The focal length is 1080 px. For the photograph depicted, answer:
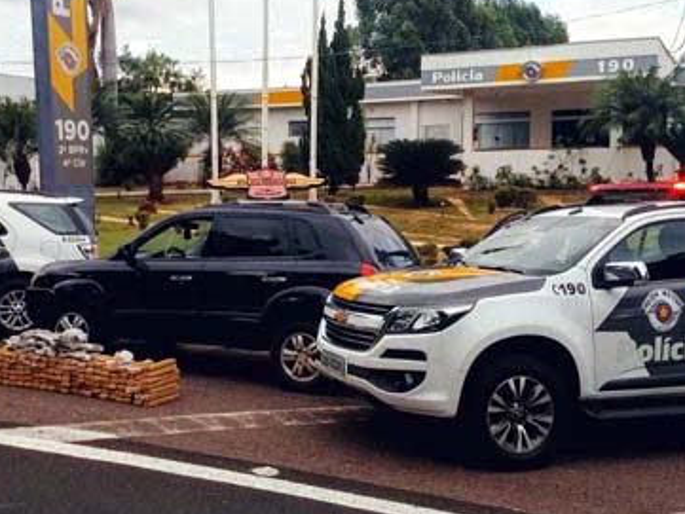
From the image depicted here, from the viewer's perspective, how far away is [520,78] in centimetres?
3618

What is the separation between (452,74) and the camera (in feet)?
123

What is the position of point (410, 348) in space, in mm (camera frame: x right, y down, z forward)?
(447, 599, 7155)

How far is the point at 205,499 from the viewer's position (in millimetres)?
6340

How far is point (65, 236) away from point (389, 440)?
18.5 ft

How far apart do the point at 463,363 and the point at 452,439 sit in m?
1.19

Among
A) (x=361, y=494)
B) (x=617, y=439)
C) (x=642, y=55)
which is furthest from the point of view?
(x=642, y=55)

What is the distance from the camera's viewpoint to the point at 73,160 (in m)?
16.2

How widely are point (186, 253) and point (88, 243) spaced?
245 cm

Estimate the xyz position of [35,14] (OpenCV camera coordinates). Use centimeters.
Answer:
(-457, -361, 1575)

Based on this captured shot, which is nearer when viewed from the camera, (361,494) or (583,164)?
(361,494)

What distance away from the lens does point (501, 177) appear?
36.9m

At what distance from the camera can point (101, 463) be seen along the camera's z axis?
7058mm

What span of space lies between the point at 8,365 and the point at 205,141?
27.1 meters

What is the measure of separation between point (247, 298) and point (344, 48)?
80.6ft

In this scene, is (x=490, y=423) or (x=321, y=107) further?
(x=321, y=107)

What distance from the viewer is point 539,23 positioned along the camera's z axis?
77626 millimetres

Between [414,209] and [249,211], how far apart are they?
2150 cm

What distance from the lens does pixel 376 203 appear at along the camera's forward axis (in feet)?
107

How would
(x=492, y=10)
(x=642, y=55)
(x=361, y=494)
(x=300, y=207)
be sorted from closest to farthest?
(x=361, y=494)
(x=300, y=207)
(x=642, y=55)
(x=492, y=10)

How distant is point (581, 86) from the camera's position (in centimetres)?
3677

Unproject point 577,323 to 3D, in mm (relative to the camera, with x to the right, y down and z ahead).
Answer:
(1599, 451, 7462)
